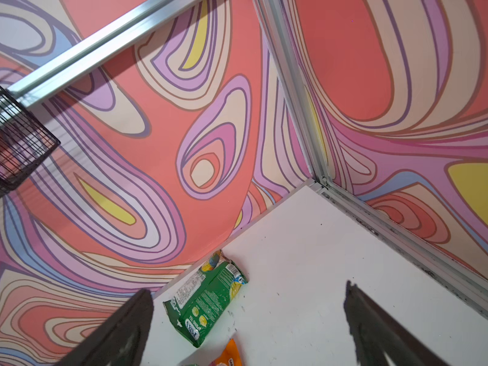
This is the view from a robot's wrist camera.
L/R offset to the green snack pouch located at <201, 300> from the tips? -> About 9.6 centimetres to the left, I think.
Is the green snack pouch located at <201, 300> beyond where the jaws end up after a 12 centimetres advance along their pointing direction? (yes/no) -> yes
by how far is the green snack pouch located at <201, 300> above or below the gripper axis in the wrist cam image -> Approximately 29.7 centimetres down.
